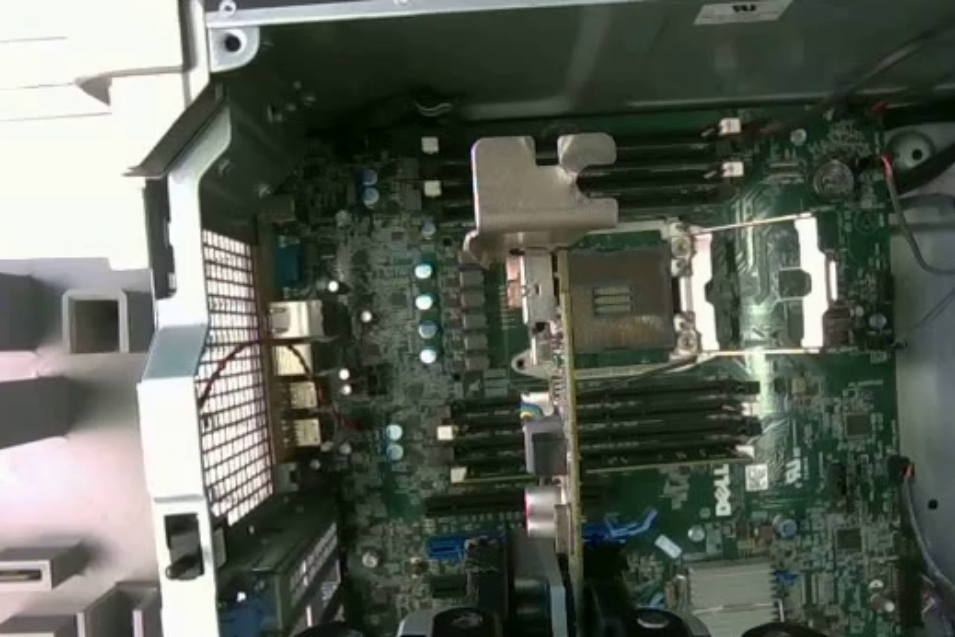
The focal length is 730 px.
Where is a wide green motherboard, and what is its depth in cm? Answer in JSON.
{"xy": [736, 475], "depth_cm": 36.5}
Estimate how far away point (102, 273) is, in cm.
36.7
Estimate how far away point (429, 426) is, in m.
0.36
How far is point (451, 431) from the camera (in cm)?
34.1
